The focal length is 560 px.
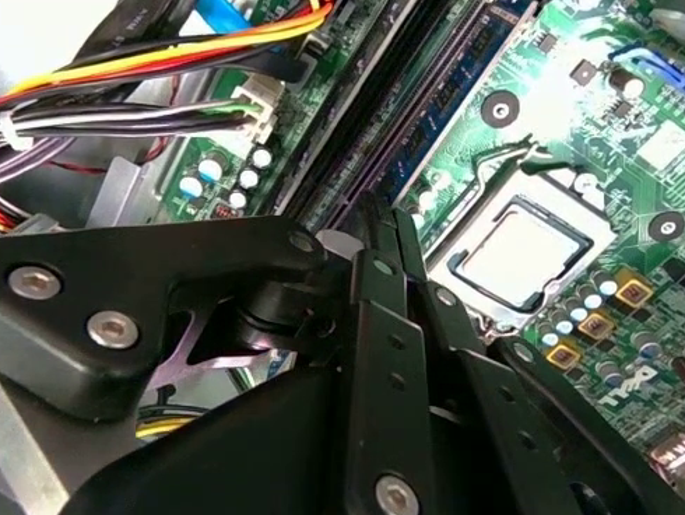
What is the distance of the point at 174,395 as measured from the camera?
0.267 m

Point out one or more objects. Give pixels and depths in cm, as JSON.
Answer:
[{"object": "CPU socket", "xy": [519, 251], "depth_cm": 19.7}, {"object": "dark blue-green ram stick", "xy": [455, 91], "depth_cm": 17.0}]

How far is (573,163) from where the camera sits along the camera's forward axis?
0.603 feet

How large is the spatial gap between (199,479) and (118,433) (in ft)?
0.059

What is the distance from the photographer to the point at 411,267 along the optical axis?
0.140 meters

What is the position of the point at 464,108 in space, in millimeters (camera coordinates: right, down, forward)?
(39, -47, 176)

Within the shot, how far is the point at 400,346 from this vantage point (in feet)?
0.316

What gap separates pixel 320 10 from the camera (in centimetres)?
13.7

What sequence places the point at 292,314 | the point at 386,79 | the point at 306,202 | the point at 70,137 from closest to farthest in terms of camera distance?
the point at 292,314, the point at 70,137, the point at 386,79, the point at 306,202

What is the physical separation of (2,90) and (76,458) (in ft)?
0.600

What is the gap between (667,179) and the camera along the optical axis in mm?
185

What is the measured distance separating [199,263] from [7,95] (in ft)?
0.238

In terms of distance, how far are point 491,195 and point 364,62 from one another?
2.46 inches

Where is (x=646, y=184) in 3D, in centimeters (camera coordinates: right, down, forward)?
(10.2, -2.5, 18.6)

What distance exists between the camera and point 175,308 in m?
0.095

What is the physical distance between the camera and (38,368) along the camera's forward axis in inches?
2.77

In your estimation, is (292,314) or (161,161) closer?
(292,314)

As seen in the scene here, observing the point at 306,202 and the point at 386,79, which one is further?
the point at 306,202
